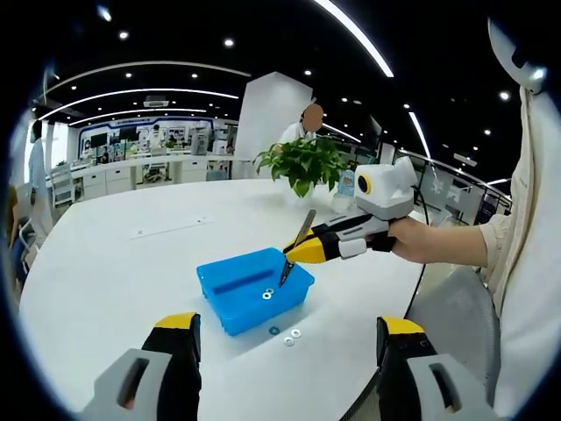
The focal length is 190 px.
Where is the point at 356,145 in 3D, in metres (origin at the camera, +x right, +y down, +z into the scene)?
(1.788, -2.214, 4.475)

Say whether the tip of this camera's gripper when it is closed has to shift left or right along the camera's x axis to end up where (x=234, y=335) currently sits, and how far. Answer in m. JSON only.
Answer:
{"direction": "left", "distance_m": 0.085}

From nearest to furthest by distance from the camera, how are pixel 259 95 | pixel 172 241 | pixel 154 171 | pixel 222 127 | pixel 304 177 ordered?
pixel 172 241
pixel 304 177
pixel 259 95
pixel 154 171
pixel 222 127

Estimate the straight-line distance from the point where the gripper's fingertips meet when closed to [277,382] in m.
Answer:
0.150

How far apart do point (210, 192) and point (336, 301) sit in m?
0.763

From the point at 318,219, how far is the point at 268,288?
444 millimetres

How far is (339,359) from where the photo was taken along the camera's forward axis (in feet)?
0.697

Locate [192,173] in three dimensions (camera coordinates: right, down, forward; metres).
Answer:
(-1.401, -0.755, 2.287)

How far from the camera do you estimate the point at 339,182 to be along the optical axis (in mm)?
798

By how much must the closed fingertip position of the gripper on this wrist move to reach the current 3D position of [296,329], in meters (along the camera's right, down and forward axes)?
(0.006, 0.103, 0.143)

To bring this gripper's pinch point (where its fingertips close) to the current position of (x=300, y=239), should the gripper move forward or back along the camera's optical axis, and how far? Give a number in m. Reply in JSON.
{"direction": "forward", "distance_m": 0.124}

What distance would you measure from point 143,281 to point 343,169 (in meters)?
0.792

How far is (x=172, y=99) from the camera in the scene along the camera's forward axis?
3475 millimetres

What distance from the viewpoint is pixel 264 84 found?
7.896 ft

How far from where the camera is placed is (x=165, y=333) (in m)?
0.066

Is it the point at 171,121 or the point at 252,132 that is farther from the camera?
the point at 171,121

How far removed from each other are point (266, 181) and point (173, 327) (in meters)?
1.208

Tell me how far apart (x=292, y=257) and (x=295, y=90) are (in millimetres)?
3280

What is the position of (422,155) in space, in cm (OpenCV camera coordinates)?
(368.9, -197.2, 391.5)

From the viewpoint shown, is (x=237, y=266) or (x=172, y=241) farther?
(x=172, y=241)

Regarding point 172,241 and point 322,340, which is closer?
point 322,340

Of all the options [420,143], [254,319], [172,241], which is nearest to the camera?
[254,319]

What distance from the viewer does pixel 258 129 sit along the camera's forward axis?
104.60 inches

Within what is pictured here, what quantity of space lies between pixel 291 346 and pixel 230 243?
309mm

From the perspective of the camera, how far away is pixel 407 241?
8.10 inches

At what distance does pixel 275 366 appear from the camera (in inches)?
7.61

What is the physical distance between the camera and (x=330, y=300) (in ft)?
1.085
